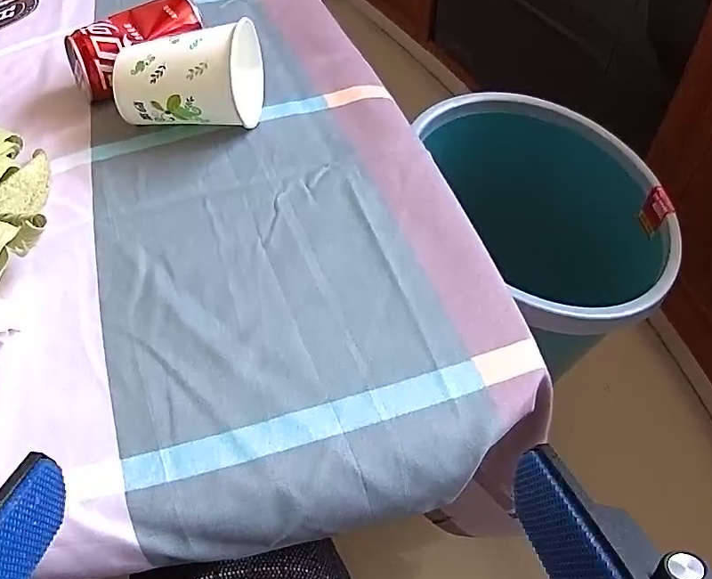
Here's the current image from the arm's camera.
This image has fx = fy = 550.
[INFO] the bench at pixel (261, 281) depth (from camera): 25.9 cm
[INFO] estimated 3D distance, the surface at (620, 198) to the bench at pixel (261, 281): 35.1 cm
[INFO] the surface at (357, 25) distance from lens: 136.0 cm
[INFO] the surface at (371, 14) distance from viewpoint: 133.4 cm
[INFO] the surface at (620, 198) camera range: 44.8 cm
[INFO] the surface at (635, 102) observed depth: 68.7 cm
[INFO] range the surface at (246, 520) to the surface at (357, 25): 141.4 cm
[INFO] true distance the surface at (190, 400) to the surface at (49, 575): 10.1 cm
